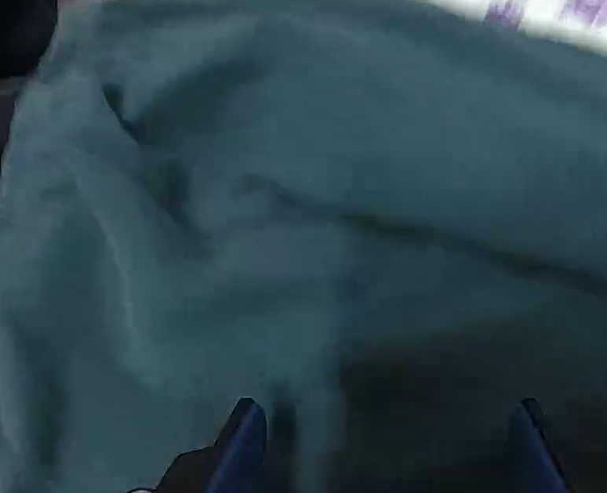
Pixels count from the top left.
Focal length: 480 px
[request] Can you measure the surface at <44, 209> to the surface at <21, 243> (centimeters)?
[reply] Around 1.4 centimetres.
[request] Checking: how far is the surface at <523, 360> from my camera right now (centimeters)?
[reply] Roughly 12.0 centimetres from the viewpoint.
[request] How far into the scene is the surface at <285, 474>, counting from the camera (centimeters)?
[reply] It's about 12.2 centimetres away.
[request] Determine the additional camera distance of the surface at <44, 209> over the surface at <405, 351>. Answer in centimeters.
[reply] 3.0 centimetres farther.
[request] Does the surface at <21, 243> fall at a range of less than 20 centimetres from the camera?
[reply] yes
